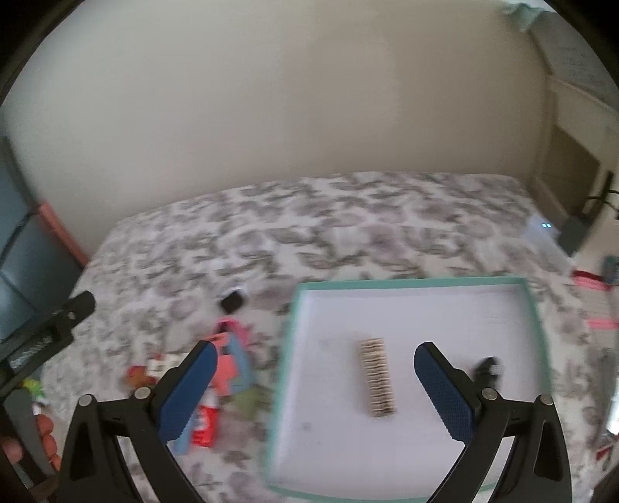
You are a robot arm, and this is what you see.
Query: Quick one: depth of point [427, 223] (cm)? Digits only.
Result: 32.6
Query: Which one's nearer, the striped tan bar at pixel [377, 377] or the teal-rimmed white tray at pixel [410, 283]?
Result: striped tan bar
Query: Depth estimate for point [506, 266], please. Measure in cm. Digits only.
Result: 25.1
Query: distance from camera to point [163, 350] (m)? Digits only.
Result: 0.289
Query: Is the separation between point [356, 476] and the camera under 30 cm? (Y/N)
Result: Y
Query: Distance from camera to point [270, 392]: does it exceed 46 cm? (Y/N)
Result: N
